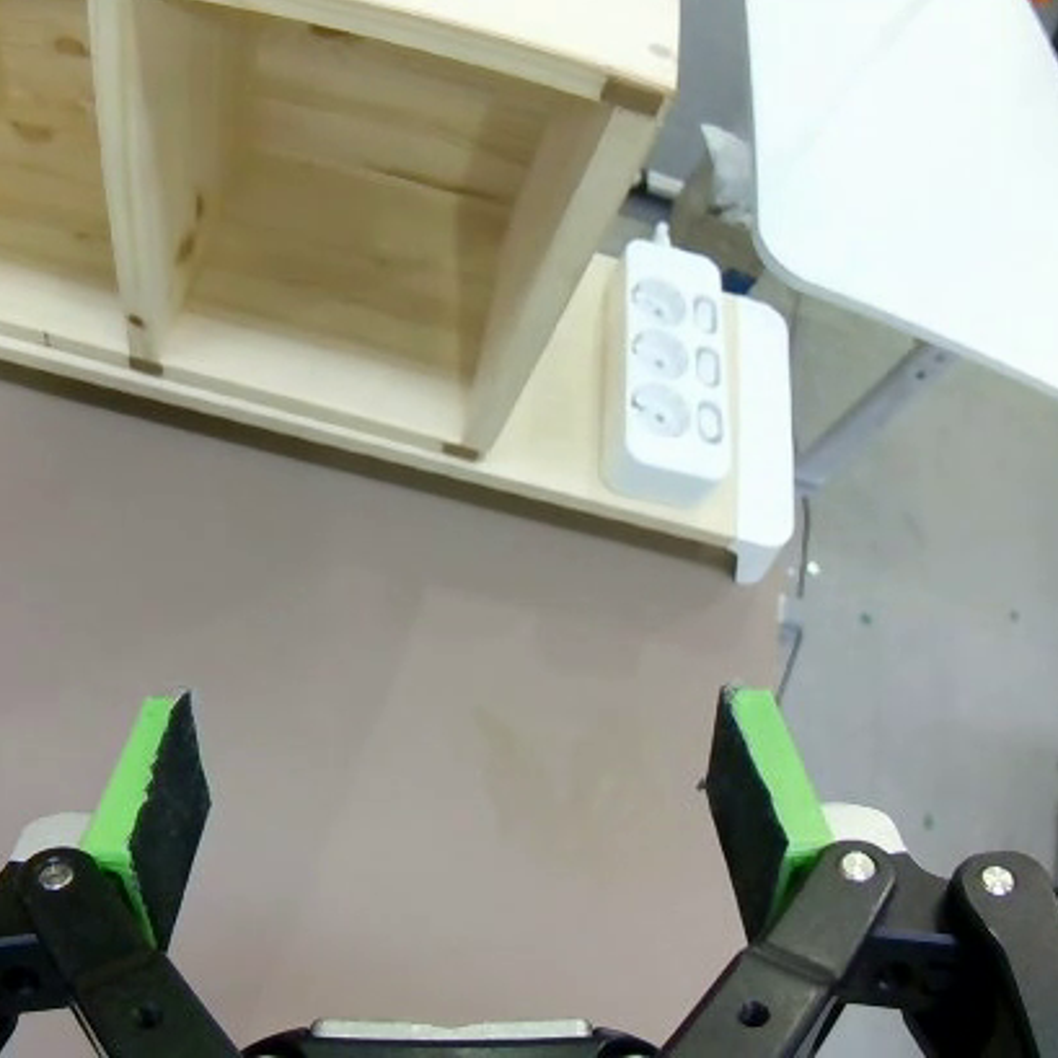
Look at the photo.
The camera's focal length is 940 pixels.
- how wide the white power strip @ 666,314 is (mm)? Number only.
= 77
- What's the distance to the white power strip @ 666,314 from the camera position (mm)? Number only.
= 582
